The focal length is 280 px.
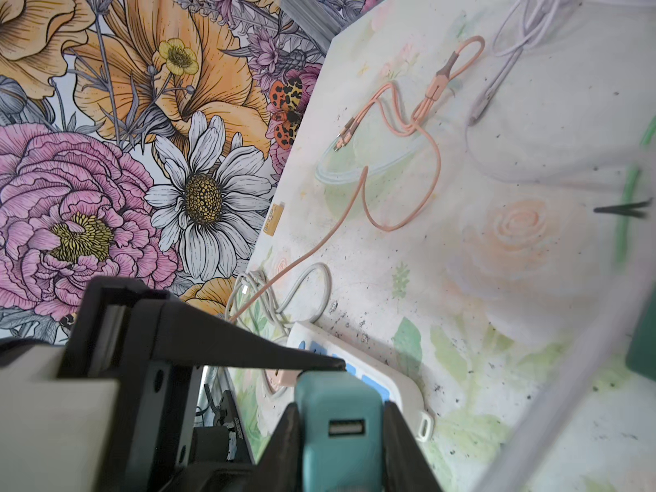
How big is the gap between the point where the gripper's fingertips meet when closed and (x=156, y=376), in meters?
0.069

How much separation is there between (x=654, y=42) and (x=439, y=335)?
0.724ft

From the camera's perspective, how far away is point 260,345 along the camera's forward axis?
0.375 ft

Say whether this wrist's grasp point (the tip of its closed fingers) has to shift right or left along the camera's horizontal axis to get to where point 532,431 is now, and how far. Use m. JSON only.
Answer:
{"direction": "right", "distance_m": 0.118}

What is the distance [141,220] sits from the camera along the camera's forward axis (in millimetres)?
595

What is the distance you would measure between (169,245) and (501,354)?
2.137ft

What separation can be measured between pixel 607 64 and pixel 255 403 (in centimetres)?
52.7

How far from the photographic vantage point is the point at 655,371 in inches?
4.22

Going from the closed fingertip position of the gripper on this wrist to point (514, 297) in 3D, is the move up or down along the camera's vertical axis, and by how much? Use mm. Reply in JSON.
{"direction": "up", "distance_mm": 21}

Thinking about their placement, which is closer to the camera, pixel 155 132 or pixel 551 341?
pixel 551 341

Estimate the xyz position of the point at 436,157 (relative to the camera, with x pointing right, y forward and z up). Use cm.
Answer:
(11.2, 28.0, 8.3)

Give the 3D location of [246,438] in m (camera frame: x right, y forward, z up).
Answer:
(-0.126, 0.426, -0.284)

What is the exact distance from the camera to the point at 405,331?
24.6 centimetres

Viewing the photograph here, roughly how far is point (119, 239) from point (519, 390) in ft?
2.280

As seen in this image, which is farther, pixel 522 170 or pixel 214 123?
pixel 214 123

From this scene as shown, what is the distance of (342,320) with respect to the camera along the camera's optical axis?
32.3 centimetres

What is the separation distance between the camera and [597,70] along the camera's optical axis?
0.185m

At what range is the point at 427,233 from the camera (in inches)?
10.18

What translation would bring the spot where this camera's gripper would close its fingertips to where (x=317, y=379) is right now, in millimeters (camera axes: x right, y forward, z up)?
(-7, 11, 8)

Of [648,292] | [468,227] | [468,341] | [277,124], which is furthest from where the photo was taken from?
[277,124]

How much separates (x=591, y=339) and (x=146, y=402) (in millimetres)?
217

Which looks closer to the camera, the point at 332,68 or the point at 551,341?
the point at 551,341

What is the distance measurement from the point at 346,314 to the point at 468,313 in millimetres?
147

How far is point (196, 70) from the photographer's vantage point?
0.587m

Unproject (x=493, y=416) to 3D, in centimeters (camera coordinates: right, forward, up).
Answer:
(10.9, 17.0, -10.5)

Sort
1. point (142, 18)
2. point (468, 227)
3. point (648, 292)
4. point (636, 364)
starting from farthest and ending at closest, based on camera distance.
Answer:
1. point (142, 18)
2. point (468, 227)
3. point (648, 292)
4. point (636, 364)

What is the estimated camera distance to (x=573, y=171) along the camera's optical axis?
0.177 m
